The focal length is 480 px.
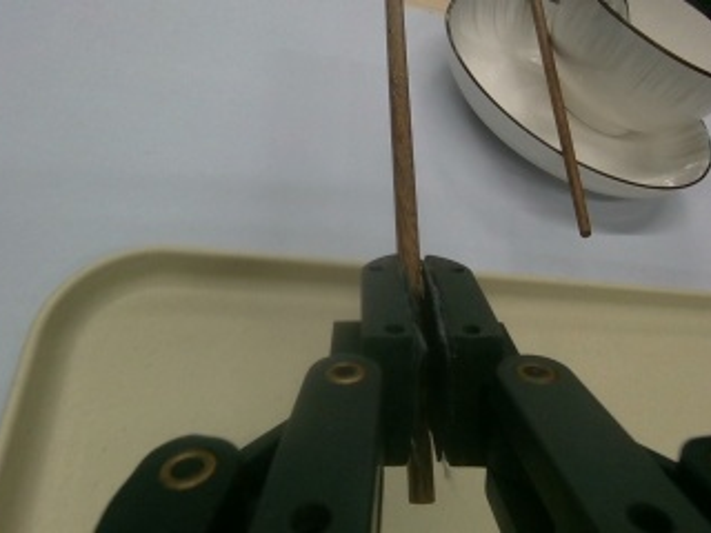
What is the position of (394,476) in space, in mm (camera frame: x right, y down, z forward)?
(12, 65, 148)

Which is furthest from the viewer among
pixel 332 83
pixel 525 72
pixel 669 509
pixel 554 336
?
pixel 525 72

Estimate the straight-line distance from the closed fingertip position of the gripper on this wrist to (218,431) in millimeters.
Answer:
75

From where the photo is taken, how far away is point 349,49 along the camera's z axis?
277 millimetres

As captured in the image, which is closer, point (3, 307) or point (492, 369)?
point (492, 369)

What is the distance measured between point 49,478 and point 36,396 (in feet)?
0.072

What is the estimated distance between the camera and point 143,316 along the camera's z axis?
15.6cm

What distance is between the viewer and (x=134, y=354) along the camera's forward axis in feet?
0.490

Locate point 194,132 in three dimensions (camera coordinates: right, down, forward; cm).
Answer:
(-6.9, -5.8, 21.0)

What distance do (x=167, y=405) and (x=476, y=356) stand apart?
0.105 metres

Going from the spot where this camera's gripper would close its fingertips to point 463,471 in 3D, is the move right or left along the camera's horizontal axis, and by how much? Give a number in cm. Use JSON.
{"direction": "right", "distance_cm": 2.4}

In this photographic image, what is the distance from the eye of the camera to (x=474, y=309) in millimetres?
85

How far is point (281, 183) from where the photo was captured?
0.684 feet

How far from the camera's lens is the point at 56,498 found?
0.125 metres

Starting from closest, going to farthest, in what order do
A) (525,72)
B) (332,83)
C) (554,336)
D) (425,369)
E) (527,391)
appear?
(527,391), (425,369), (554,336), (332,83), (525,72)

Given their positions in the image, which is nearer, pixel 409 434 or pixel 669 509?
pixel 669 509

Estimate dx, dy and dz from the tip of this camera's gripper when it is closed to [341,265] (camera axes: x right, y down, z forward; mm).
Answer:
(-17, -8, 64)

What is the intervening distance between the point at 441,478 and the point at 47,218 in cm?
15.9

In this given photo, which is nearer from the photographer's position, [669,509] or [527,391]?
[669,509]

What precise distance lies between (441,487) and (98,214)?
15.1 cm

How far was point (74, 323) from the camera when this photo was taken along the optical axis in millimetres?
147

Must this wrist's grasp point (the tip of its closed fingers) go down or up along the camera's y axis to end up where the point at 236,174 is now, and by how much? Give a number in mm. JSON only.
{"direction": "up", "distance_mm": 46}

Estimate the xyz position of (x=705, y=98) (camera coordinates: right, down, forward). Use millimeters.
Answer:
(182, -87, 244)

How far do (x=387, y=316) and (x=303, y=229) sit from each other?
12.0cm

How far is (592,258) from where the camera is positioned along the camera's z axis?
242 millimetres

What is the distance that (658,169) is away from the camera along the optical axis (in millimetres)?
282
